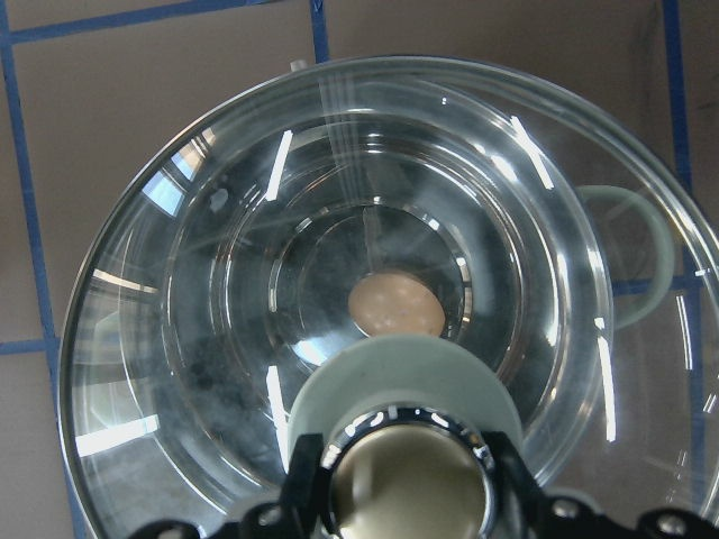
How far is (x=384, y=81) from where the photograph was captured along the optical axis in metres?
0.201

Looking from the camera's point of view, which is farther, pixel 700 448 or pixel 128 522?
pixel 700 448

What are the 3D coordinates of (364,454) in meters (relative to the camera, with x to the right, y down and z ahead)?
(0.000, 0.049, 0.134)

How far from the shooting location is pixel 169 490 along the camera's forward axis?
23.0 cm

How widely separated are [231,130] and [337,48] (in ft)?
0.673

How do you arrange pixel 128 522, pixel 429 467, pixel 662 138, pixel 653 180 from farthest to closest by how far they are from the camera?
pixel 662 138
pixel 128 522
pixel 653 180
pixel 429 467

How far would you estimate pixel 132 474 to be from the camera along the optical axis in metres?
0.218

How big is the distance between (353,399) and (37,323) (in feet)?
1.198

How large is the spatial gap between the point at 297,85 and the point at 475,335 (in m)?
0.171

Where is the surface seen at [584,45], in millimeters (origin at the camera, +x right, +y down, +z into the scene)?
(153, -155, 363)

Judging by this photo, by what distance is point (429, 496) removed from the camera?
13.1cm

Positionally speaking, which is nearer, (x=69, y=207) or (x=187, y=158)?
(x=187, y=158)

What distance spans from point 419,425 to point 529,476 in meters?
0.029

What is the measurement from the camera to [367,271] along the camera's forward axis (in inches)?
12.06

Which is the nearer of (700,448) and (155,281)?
(155,281)

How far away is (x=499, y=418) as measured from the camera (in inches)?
6.27

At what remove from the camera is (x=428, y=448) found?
0.133m

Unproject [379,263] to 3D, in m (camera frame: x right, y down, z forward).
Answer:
(0.008, -0.002, 0.305)

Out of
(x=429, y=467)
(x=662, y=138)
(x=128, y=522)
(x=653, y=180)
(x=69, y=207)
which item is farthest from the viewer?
(x=69, y=207)

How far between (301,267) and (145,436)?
0.120m

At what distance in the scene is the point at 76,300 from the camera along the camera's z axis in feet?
0.630

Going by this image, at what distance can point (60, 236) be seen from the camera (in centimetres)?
40.6

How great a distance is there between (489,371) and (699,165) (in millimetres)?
293
